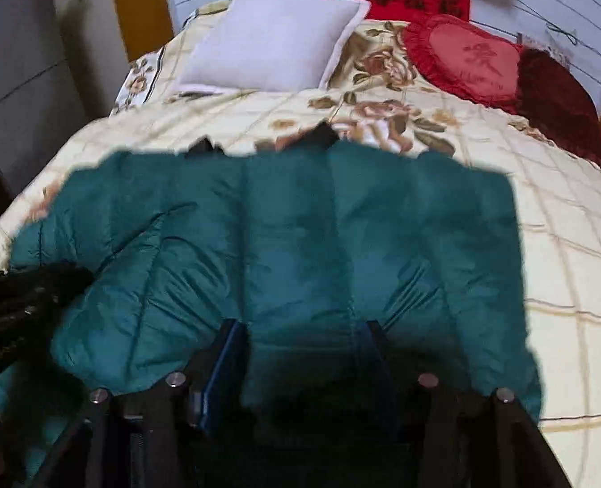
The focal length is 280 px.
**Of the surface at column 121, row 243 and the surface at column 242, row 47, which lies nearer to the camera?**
the surface at column 121, row 243

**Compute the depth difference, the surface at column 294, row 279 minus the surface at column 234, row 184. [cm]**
-5.0 cm

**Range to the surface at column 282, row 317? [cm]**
14.5 cm

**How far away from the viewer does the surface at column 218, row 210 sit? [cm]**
18.9 cm

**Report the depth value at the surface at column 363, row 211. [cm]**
18.2 cm

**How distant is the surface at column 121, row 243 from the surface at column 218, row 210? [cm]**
8.9 cm

